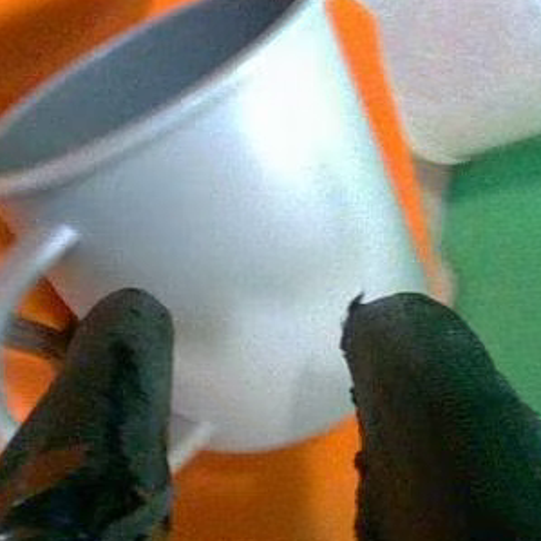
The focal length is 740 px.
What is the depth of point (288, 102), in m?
0.127
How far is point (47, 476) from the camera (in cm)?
6.4
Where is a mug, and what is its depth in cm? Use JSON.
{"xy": [212, 232], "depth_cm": 12.8}
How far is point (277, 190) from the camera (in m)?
0.129
